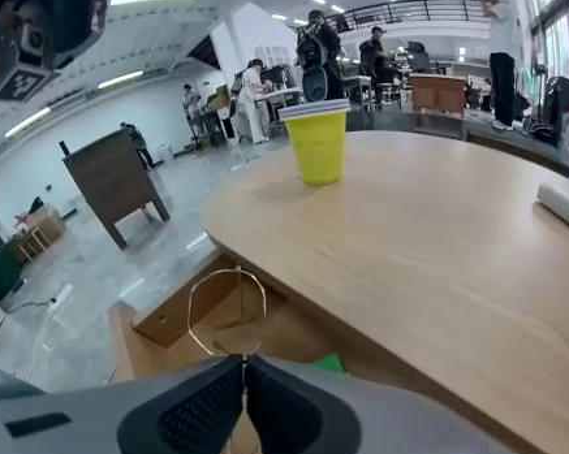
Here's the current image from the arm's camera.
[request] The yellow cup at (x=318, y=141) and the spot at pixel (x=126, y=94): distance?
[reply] Around 665.5 centimeters.
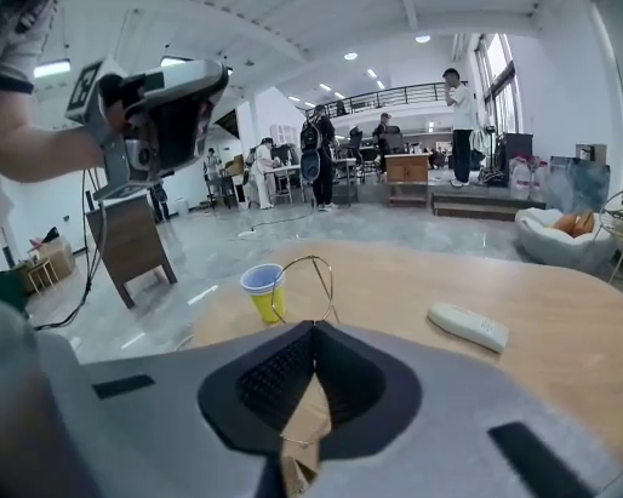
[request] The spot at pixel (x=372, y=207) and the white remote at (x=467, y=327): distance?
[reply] Around 275.1 centimeters.
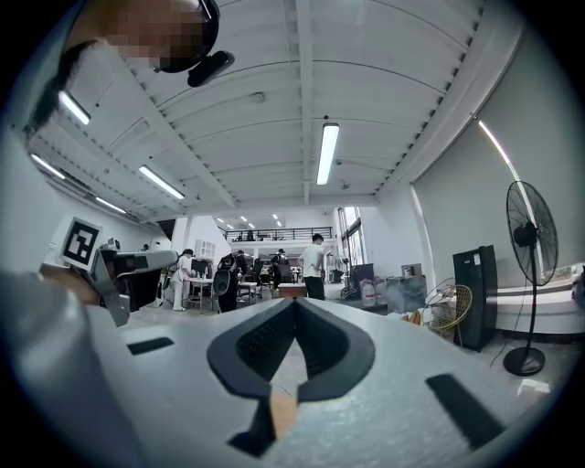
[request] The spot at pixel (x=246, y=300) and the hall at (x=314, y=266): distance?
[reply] Around 198.9 centimeters.
